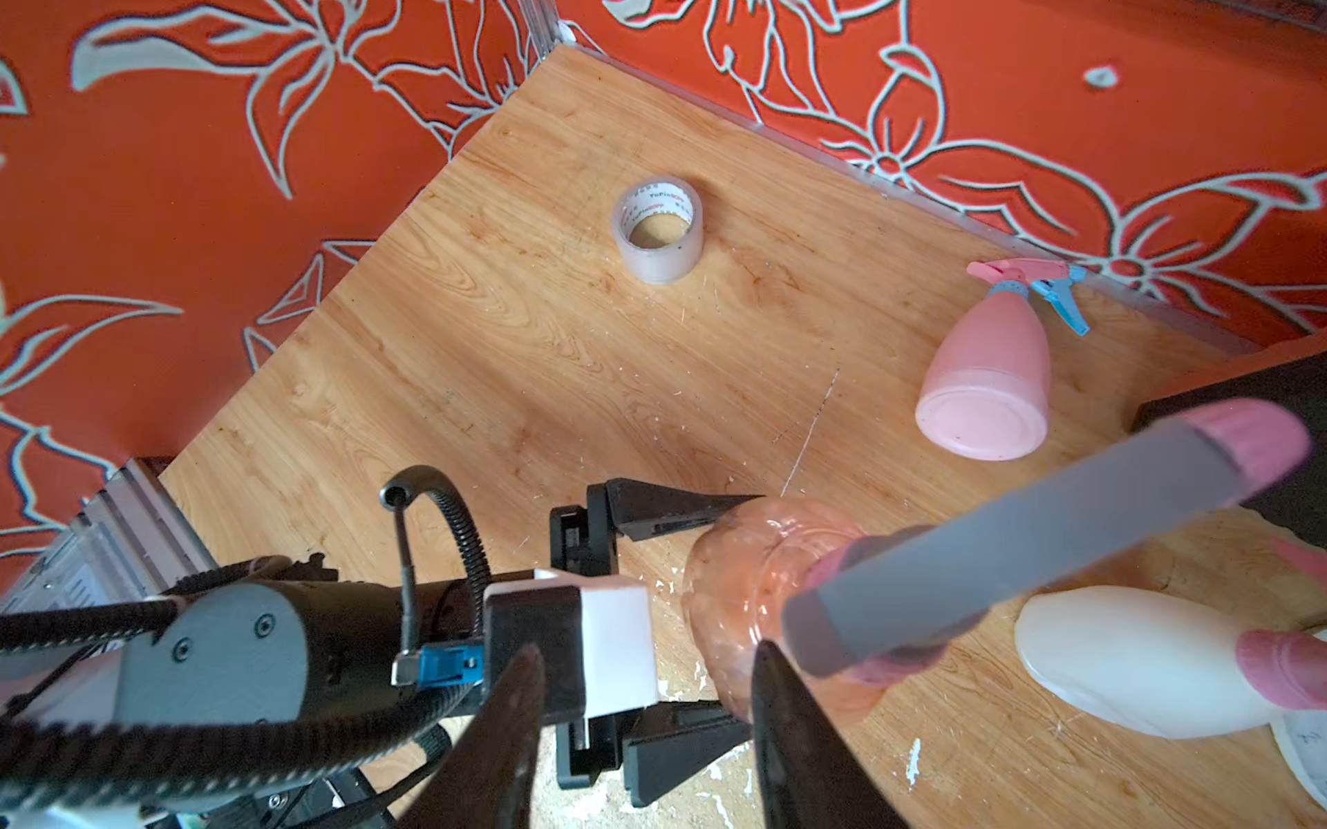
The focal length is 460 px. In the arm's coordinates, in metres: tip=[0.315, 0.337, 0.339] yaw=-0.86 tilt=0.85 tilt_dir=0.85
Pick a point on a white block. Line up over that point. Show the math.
White block: at (616, 645)
Going straight down, the gripper lands at: (712, 619)
Gap right in the picture ≈ -0.016 m
Gap up in the picture ≈ 0.001 m
Picture right, in the arm's axes = (cos(yaw), sin(yaw)) = (cos(-0.86), sin(-0.86)) = (0.652, -0.758)
Picture up, in the arm's axes = (-sin(yaw), cos(yaw)) = (0.758, 0.652)
Move = gap right * picture right + gap up * picture up = -0.016 * (0.652, -0.758) + 0.001 * (0.758, 0.652) = (-0.010, 0.013) m
Goal = tip + move = (0.315, 0.337) + (-0.010, 0.013) = (0.305, 0.350) m
Length of the move = sqrt((-0.010)^2 + 0.013^2) = 0.016 m
Lined up before the move (within 0.02 m)? 0.016 < 0.02, so yes
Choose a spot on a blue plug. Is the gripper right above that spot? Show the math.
Blue plug: at (446, 664)
Going straight down, the gripper lands at: (712, 619)
Gap right in the picture ≈ -0.064 m
Gap up in the picture ≈ -0.004 m
Picture right, in the arm's axes = (cos(yaw), sin(yaw)) = (cos(-0.86), sin(-0.86)) = (0.652, -0.758)
Picture up, in the arm's axes = (-sin(yaw), cos(yaw)) = (0.758, 0.652)
Move = gap right * picture right + gap up * picture up = -0.064 * (0.652, -0.758) + (-0.004) * (0.758, 0.652) = (-0.045, 0.046) m
Goal = tip + move = (0.315, 0.337) + (-0.045, 0.046) = (0.270, 0.383) m
Length of the move = sqrt((-0.045)^2 + 0.046^2) = 0.064 m
Lined up (within 0.02 m)? 0.064 >= 0.02, so no
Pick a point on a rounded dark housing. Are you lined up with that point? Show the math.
Rounded dark housing: at (238, 645)
Going straight down, the gripper lands at: (712, 619)
Gap right in the picture ≈ -0.137 m
Gap up in the picture ≈ -0.002 m
Picture right, in the arm's axes = (cos(yaw), sin(yaw)) = (cos(-0.86), sin(-0.86)) = (0.652, -0.758)
Picture up, in the arm's axes = (-sin(yaw), cos(yaw)) = (0.758, 0.652)
Move = gap right * picture right + gap up * picture up = -0.137 * (0.652, -0.758) + (-0.002) * (0.758, 0.652) = (-0.091, 0.103) m
Goal = tip + move = (0.315, 0.337) + (-0.091, 0.103) = (0.224, 0.440) m
Length of the move = sqrt((-0.091)^2 + 0.103^2) = 0.137 m
Lined up (within 0.02 m)? 0.137 >= 0.02, so no
